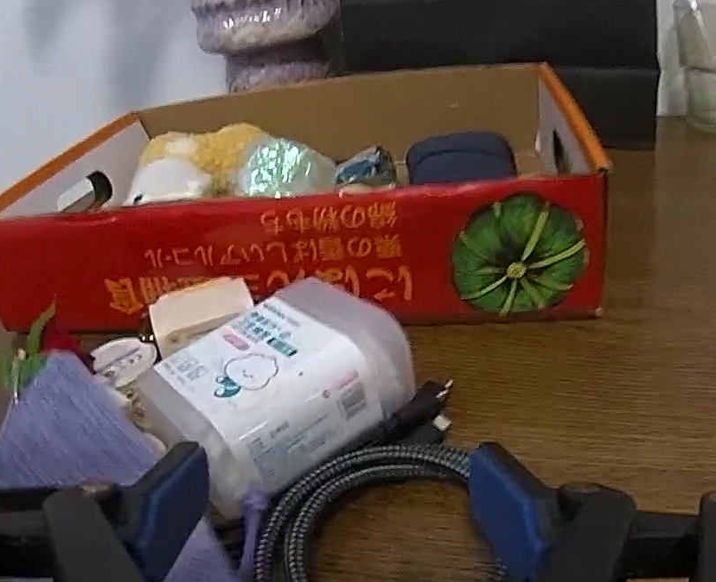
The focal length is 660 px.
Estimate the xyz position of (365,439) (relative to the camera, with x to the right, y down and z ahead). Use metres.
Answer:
(0.003, 0.052, 0.227)

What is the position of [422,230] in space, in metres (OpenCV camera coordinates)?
(0.026, -0.024, 0.269)

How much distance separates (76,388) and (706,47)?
20.79 inches

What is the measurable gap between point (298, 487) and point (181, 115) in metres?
0.376

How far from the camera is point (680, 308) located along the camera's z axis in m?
0.282

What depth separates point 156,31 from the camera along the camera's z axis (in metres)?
0.692

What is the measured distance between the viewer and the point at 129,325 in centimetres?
32.7

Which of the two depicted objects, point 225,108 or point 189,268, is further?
point 225,108

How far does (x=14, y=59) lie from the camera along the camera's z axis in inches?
30.44

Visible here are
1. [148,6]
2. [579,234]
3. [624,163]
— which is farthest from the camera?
[148,6]

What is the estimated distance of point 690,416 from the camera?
22.2cm

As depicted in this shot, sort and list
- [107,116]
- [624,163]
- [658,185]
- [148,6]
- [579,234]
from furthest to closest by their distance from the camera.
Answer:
[107,116] → [148,6] → [624,163] → [658,185] → [579,234]

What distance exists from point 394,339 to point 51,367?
0.396ft

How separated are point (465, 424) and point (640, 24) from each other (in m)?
0.348

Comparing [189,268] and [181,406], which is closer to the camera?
[181,406]

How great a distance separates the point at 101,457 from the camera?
0.195m

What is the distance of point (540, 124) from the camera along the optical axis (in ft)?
1.444

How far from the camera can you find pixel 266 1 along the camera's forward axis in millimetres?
510

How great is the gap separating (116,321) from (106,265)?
0.035 m

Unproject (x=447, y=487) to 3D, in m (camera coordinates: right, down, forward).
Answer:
(0.030, 0.066, 0.214)

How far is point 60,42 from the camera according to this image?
738 mm

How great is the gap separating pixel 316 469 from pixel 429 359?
8.9 centimetres

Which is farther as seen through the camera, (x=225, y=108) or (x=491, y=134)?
(x=225, y=108)
